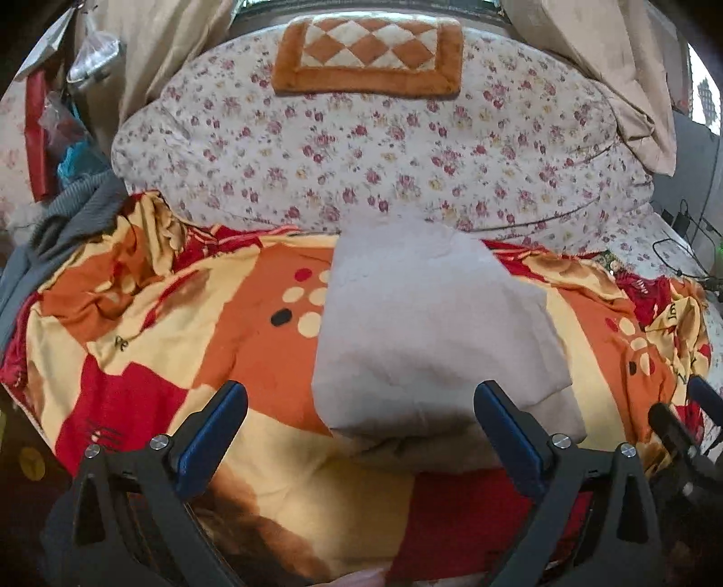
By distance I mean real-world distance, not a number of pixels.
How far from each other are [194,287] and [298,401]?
24.2 cm

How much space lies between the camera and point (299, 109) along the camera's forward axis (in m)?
0.467

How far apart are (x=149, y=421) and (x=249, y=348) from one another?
0.135 meters

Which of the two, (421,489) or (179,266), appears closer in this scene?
(421,489)

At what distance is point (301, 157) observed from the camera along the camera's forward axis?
0.493 m

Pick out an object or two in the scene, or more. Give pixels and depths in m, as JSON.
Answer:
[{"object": "floral duvet", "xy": [407, 149], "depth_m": 0.487}, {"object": "beige garment", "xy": [434, 333], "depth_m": 0.214}, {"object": "orange-and-red blanket", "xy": [254, 343], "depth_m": 0.280}]

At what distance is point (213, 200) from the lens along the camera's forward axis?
50.9 centimetres

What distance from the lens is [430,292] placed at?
24.4cm

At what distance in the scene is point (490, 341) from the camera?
0.201 m

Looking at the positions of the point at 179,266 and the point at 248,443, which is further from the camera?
the point at 179,266

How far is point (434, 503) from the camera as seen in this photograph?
0.168 m

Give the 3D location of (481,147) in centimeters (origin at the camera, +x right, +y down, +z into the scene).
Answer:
(25.6, -33.2, 48.9)

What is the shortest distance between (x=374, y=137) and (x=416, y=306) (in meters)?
0.414

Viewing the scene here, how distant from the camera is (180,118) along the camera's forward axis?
468 mm

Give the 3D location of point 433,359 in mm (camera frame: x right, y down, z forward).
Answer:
(53, 42, 200)

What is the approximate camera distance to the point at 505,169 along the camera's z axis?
0.484m

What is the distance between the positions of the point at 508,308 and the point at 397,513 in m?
0.189

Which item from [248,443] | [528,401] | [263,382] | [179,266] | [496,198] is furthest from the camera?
[496,198]
